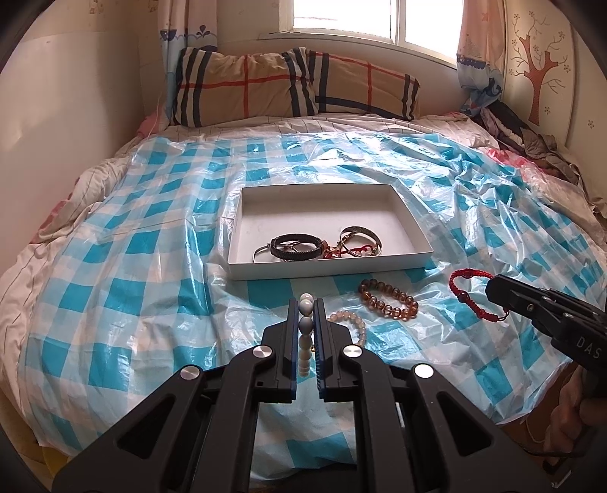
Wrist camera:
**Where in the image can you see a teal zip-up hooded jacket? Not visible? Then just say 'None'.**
None

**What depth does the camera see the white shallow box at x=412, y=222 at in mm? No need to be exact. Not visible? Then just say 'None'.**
Roughly 364 mm from the viewpoint.

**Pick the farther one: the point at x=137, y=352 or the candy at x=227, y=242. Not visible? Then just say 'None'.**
None

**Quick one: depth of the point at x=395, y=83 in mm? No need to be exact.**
The point at x=395, y=83 sits about 883 mm away.

